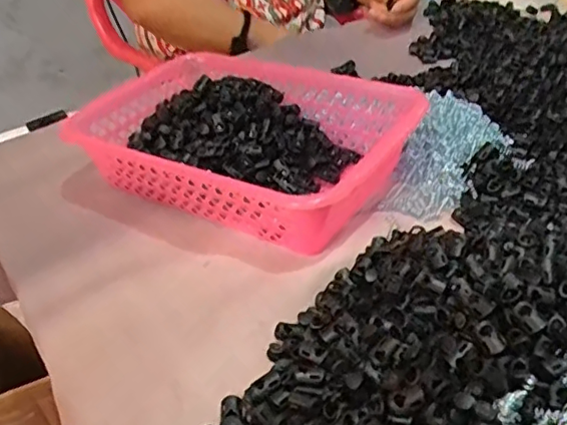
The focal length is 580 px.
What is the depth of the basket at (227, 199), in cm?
56.6
